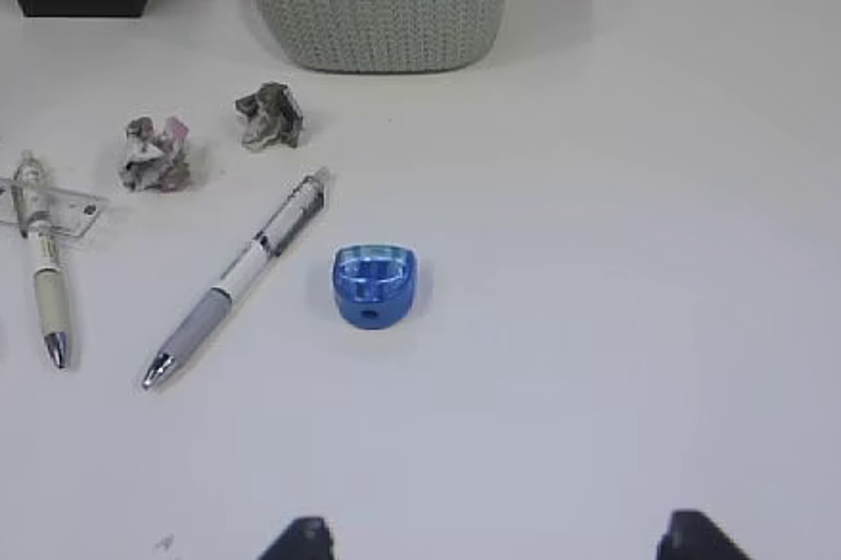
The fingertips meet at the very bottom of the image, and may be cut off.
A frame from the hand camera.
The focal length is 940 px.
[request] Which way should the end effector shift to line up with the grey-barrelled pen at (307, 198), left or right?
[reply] The grey-barrelled pen at (307, 198)? left.
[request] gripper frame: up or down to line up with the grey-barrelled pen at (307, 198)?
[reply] Shift down.
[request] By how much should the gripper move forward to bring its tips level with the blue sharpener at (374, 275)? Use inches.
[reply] Approx. 11.9 in.
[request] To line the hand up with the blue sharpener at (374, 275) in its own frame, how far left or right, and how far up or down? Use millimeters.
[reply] It's 47 mm to the left and 75 mm down in the gripper's frame.
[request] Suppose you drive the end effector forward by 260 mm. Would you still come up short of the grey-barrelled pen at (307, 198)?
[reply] yes
